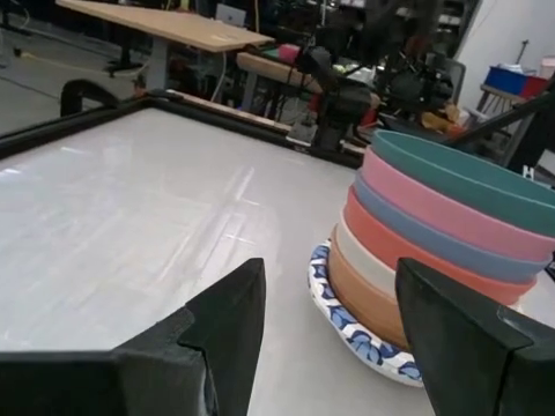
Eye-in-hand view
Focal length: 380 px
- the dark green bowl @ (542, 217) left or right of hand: right
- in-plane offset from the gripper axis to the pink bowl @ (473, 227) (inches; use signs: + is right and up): [3.7, -1.1]
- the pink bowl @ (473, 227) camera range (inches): 8.6
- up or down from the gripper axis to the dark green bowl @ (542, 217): down
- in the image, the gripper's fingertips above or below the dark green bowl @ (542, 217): below
